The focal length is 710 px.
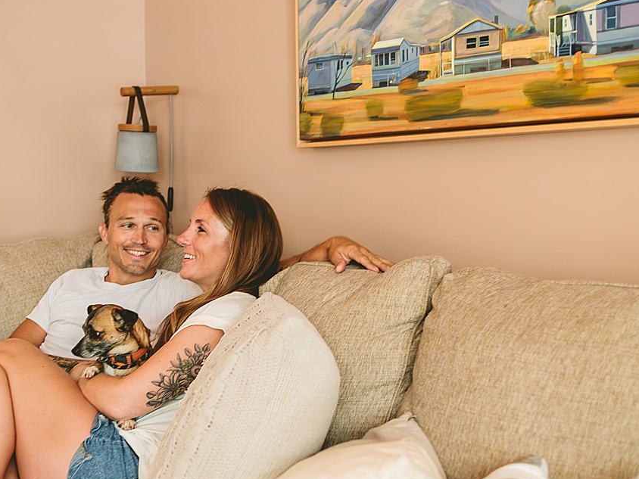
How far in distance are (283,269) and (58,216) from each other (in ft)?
4.63

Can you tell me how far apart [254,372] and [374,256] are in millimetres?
695

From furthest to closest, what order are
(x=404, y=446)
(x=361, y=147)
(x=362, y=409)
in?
(x=361, y=147) → (x=362, y=409) → (x=404, y=446)

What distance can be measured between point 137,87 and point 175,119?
0.25m

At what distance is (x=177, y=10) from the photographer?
9.75 feet

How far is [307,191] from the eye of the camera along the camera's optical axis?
2.41 m

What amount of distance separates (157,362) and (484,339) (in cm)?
70

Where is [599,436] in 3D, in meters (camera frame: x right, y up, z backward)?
(0.42, -0.30, -1.08)

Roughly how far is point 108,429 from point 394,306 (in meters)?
0.69

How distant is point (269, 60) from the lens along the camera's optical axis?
8.31 feet

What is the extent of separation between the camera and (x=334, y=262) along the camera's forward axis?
1.81 m

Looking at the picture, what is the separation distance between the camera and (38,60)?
2852 millimetres

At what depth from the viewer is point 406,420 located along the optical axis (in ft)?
4.28

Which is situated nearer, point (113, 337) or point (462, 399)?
point (462, 399)

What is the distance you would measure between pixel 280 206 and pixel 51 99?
1.14 metres

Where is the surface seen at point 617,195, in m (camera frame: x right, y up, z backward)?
(0.67, 0.10, -1.64)

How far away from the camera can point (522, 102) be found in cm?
177

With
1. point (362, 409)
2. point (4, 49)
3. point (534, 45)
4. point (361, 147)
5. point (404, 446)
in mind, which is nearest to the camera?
point (404, 446)

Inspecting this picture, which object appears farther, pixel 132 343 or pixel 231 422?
pixel 132 343

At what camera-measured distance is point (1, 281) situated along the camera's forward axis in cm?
226

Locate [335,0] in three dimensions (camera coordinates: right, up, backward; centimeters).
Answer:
(5, 74, -222)

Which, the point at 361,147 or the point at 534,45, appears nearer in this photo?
the point at 534,45

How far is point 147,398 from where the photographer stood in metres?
1.53
